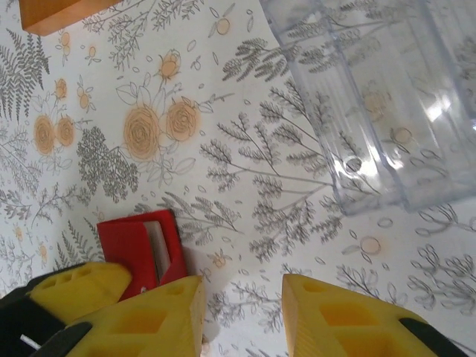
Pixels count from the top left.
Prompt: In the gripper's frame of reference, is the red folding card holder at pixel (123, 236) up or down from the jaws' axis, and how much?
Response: 2.3 inches down

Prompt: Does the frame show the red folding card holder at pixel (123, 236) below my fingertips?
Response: No

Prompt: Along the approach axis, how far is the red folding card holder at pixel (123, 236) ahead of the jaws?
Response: 4.3 inches

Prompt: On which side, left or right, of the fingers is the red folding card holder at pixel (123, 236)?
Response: Left

